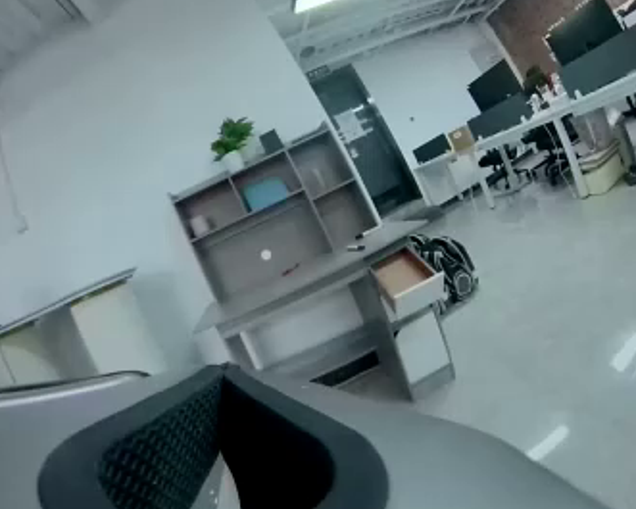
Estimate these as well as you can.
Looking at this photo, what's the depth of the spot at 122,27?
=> 1.174 m.
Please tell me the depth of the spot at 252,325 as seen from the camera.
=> 1.080 m.
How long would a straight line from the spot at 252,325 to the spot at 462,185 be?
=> 4.151 m.
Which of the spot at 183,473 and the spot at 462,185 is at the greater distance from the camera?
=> The spot at 462,185.
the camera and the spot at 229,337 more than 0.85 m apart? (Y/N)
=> Y.
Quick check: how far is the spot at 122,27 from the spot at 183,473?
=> 2.142 m.
